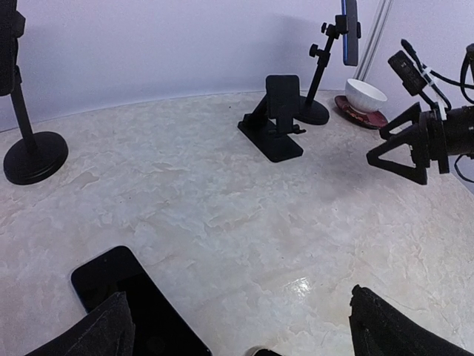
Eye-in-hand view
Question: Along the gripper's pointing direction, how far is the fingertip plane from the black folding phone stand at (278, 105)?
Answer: About 0.338 metres.

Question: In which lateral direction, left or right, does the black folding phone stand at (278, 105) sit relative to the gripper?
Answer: Right.

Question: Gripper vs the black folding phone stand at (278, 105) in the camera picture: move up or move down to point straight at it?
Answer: Up.

